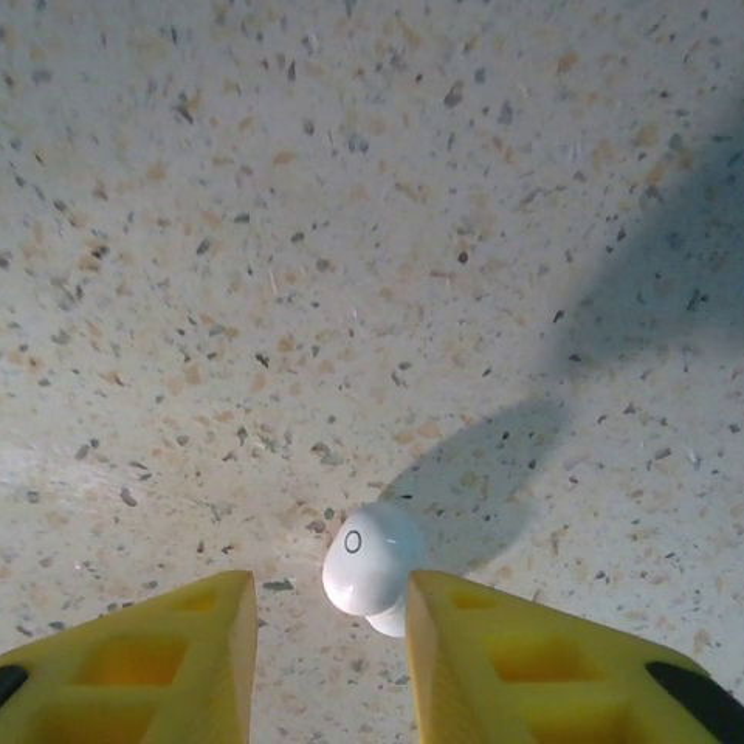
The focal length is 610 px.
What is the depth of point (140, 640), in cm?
7.1
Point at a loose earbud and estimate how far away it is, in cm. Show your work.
Pixel: (371, 563)
Edge pixels: (358, 615), (392, 504)
Apparent size = √((392 − 358)² + (615 − 504)²) = 116 px
Physical size ≈ 2.1 cm
Distance from the camera = focal length × physical size / apparent size = 610 × 2.1 / 116 = 11.0 cm
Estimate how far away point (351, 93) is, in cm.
10.2
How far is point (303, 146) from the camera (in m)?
0.10
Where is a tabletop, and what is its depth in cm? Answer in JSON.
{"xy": [289, 233], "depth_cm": 10.6}
